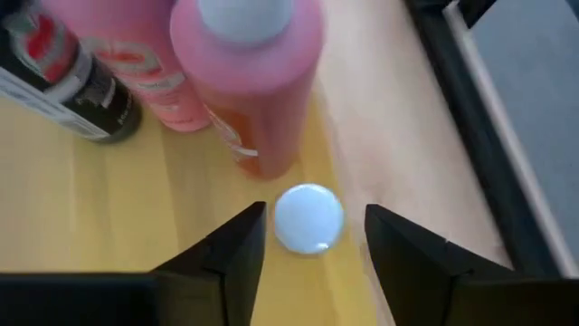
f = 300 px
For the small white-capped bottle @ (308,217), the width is 2.7 centimeters.
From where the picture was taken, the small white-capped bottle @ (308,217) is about 11.4 centimeters away.
